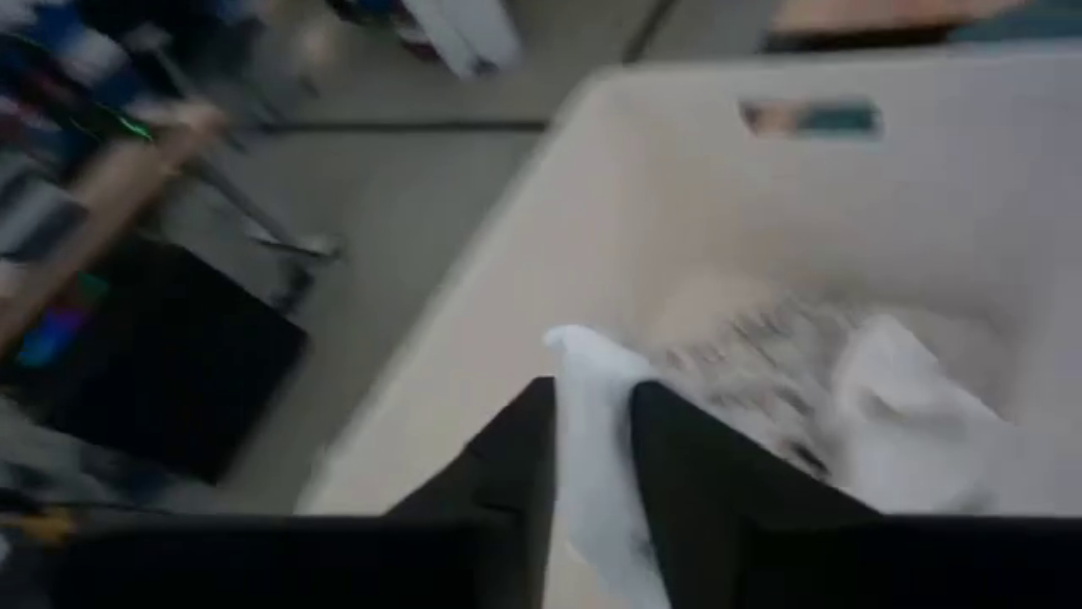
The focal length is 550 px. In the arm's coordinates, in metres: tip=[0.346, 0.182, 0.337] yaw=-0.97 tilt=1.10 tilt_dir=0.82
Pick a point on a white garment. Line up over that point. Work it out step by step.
White garment: pixel (590, 444)
Spot straight below the gripper: (595, 406)
Gap right in the picture ~ -0.003 m
Gap up in the picture ~ -0.005 m
Picture right, in the arm's axes = (cos(yaw), sin(yaw)) = (cos(-0.97), sin(-0.97)) = (0.565, -0.825)
Picture up, in the arm's axes = (-sin(yaw), cos(yaw)) = (0.825, 0.565)
Move = gap right * picture right + gap up * picture up = -0.003 * (0.565, -0.825) + (-0.005) * (0.825, 0.565) = (-0.006, 0.000) m
New position = tip + move = (0.346, 0.182) + (-0.006, 0.000) = (0.340, 0.182) m
Length of the move = sqrt((-0.006)**2 + 0.000**2) = 0.006 m
Lined up before moving (within 0.02 m)? 0.006 < 0.02, so yes
